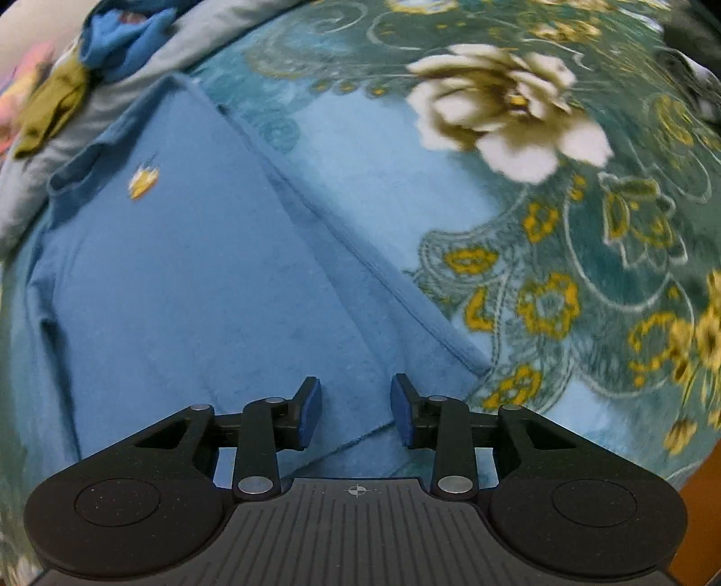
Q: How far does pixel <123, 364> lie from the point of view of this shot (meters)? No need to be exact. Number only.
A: 0.21
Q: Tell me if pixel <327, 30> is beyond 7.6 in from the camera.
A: Yes
